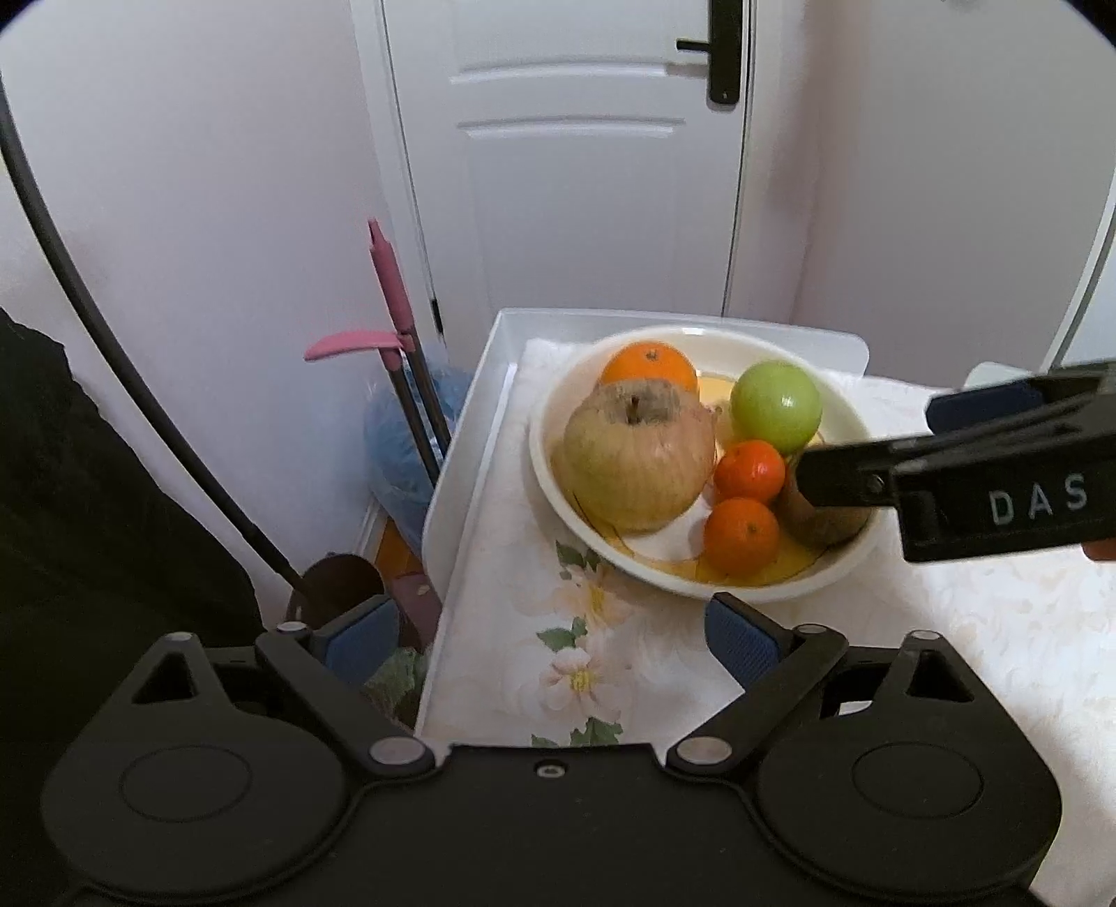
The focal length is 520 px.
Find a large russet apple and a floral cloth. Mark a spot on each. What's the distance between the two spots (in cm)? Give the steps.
Large russet apple: pixel (637, 445), depth ≈ 21.5 cm
Floral cloth: pixel (552, 650), depth ≈ 22.3 cm
Offset in the image plane ≈ 9.6 cm
Depth offset = 22.3 − 21.5 = 0.8 cm
Straight-line distance = √(offset in the image plane² + depth offset²) = √(9.6² + 0.8²) = 9.6 cm
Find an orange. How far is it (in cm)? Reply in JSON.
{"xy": [741, 530], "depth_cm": 22.2}
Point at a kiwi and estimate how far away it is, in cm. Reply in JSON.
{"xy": [819, 527], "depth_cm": 22.5}
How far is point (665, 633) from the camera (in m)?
0.228
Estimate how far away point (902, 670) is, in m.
0.071
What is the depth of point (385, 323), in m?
1.176
